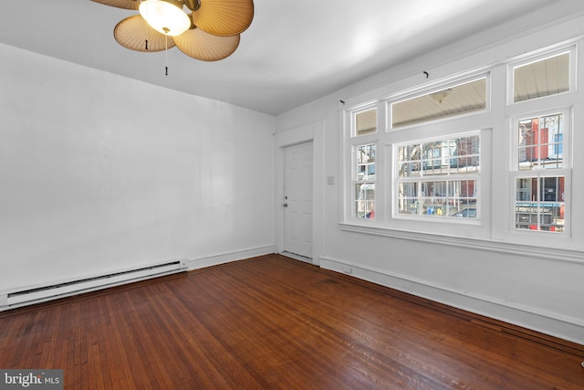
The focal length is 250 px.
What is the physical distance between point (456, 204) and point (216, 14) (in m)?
2.88

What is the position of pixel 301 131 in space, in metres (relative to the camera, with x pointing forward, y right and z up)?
(4.47, 0.17, 1.14)

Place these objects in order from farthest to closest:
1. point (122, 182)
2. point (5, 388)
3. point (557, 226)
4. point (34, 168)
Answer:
1. point (122, 182)
2. point (34, 168)
3. point (557, 226)
4. point (5, 388)

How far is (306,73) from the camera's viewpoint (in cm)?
330

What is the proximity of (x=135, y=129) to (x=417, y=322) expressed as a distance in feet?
13.6

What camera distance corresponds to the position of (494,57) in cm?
242

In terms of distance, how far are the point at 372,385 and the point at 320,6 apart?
9.48 ft

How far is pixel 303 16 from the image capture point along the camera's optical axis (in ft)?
7.32

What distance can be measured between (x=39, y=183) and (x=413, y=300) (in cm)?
448

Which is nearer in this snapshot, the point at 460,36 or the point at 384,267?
the point at 460,36

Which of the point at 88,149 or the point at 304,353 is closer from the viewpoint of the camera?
the point at 304,353

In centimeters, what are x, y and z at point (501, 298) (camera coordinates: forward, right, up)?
(240, 201, -99)

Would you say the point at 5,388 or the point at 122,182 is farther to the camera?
the point at 122,182

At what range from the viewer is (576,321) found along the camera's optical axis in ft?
6.70

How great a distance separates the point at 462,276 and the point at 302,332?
1.79 m

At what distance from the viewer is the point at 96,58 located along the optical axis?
2941 millimetres

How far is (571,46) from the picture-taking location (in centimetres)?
210

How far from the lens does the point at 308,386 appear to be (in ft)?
5.36

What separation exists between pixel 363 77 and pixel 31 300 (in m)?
4.80

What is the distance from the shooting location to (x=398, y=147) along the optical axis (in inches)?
129

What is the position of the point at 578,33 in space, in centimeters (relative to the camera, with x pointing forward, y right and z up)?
(202, 230, 130)

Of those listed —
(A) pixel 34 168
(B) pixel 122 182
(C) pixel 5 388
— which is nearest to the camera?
(C) pixel 5 388

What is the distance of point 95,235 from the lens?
3.21m
